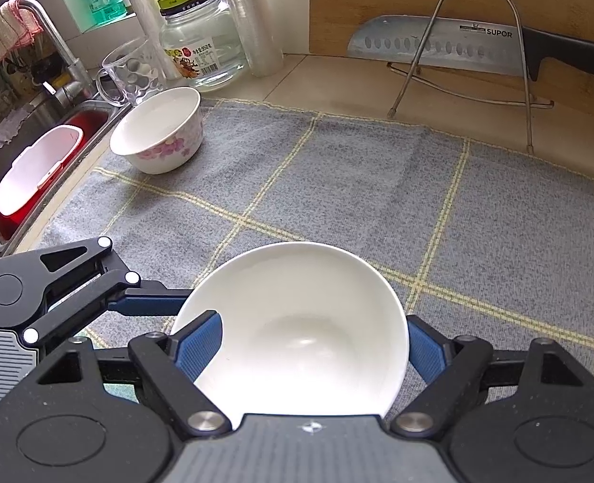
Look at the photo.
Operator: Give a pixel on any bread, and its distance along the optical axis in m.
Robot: I don't see the bread anywhere in the frame.
